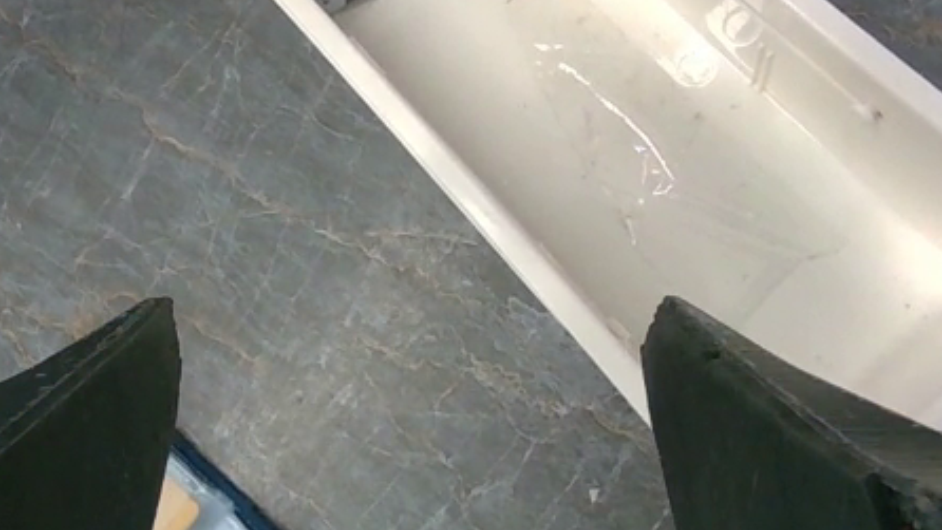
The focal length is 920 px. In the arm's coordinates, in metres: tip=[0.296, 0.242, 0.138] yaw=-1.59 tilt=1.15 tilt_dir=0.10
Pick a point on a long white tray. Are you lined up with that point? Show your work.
Long white tray: pixel (664, 123)
Where the gripper would land, going straight down: (527, 373)
Error right in the picture: about 0.045 m
Error up in the picture: about 0.073 m
Picture right, in the arm's axes = (cos(yaw), sin(yaw)) = (cos(-1.59), sin(-1.59)) = (-0.019, -1.000)
Picture up, in the arm's axes = (-sin(yaw), cos(yaw)) = (1.000, -0.019)
Move = error right * picture right + error up * picture up = 0.045 * (-0.019, -1.000) + 0.073 * (1.000, -0.019) = (0.072, -0.046) m
New position = tip + move = (0.296, 0.242) + (0.072, -0.046) = (0.368, 0.196) m
Distance to move = sqrt(0.072^2 + (-0.046)^2) = 0.085 m
Lined up (within 0.02 m)? 0.085 >= 0.02, so no
